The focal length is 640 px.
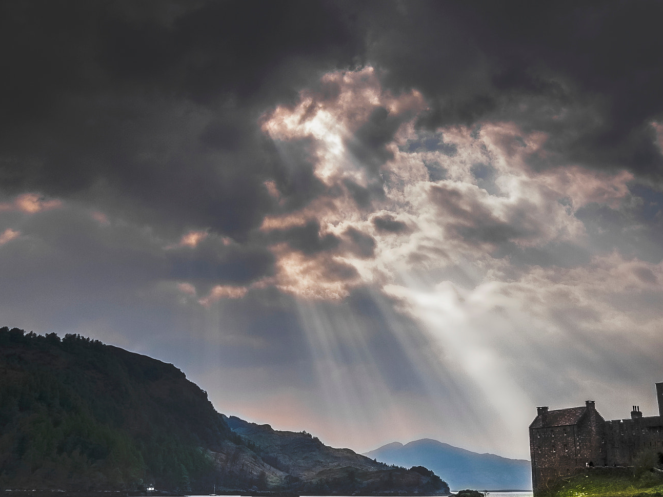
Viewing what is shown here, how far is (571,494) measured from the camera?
7399 centimetres

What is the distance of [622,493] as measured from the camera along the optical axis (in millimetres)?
67088

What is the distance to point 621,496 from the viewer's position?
65.7 metres

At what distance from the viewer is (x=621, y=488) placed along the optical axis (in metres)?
70.0
